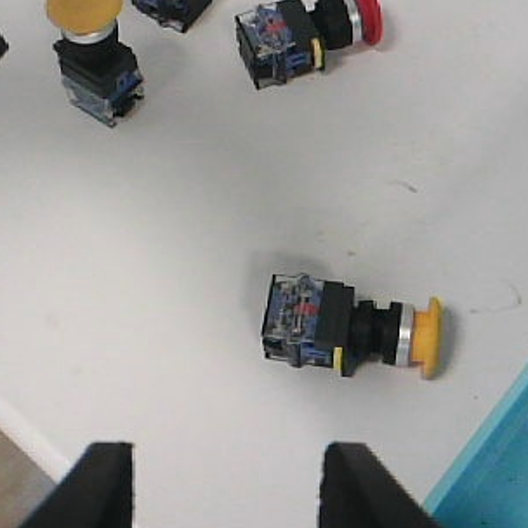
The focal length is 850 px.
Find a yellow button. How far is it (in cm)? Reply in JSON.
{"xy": [85, 0], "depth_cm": 42.4}
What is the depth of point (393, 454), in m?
0.393
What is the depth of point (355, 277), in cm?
43.6
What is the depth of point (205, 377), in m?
0.412
